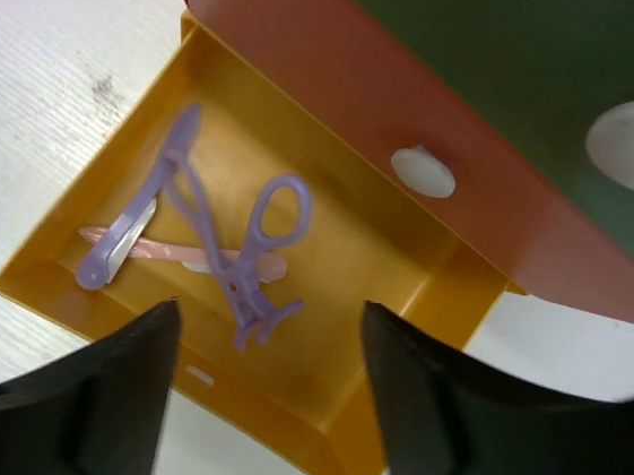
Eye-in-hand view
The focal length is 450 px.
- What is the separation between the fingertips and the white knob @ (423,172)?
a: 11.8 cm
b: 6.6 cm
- b
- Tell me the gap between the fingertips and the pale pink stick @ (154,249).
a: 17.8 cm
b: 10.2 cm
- b
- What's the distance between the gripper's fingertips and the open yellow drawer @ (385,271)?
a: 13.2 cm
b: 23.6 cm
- a
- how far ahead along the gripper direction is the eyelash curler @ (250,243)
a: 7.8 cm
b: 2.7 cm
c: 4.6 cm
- a
